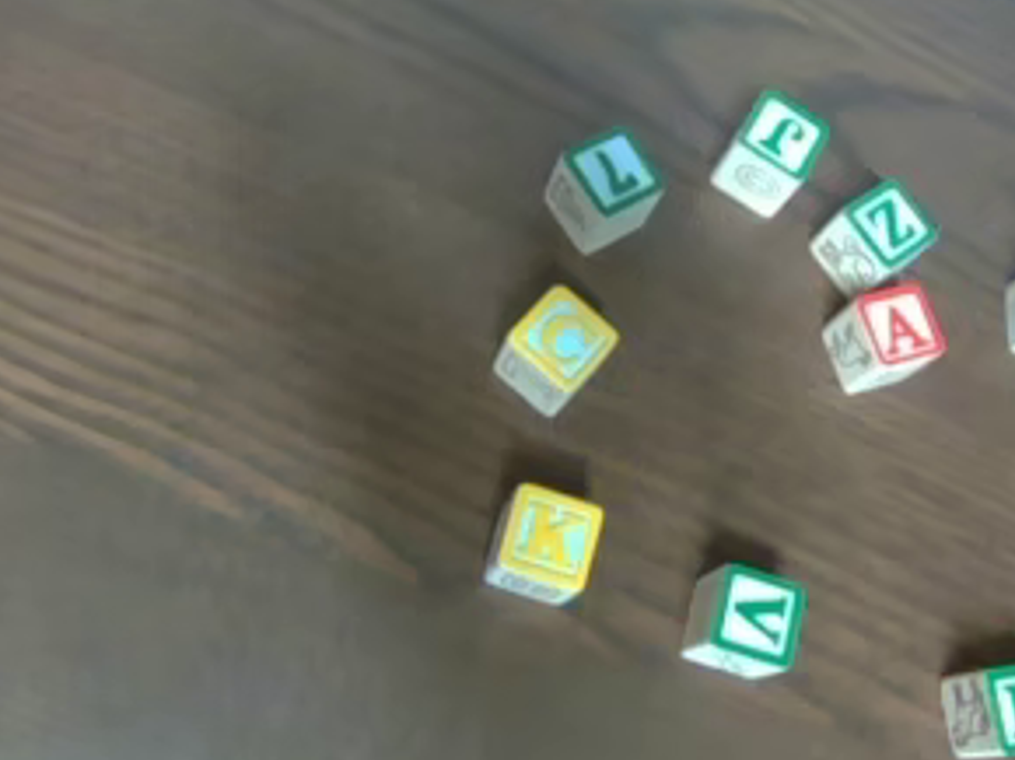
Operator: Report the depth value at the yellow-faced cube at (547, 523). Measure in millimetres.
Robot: 379 mm
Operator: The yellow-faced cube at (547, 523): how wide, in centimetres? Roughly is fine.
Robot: 3 cm
